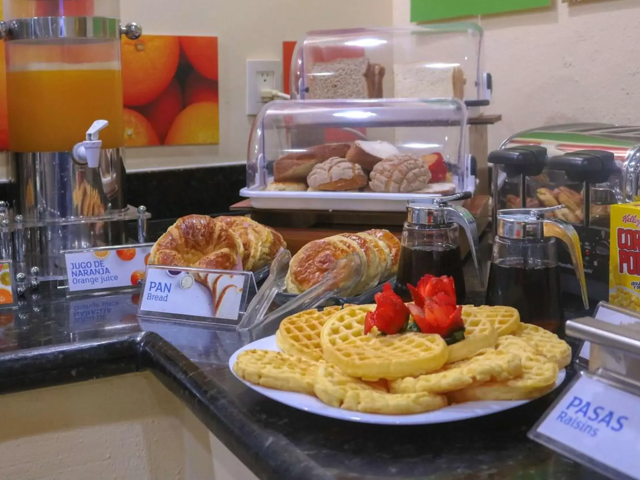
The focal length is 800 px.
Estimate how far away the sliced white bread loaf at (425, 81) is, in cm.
165.7
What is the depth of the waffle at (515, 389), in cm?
72.7
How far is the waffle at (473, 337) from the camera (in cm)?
78.0
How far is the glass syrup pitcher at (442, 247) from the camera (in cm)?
105.1
